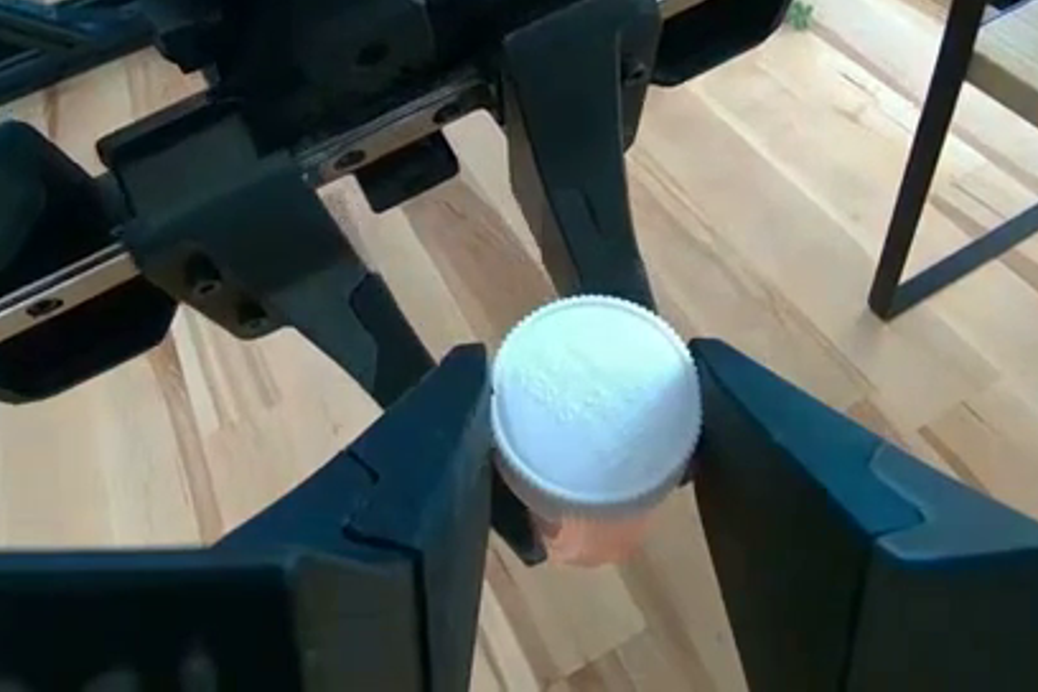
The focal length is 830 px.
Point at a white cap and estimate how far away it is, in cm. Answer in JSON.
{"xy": [594, 377], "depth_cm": 9.9}
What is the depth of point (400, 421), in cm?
8.2
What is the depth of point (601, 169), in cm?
15.7
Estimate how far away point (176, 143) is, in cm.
14.3
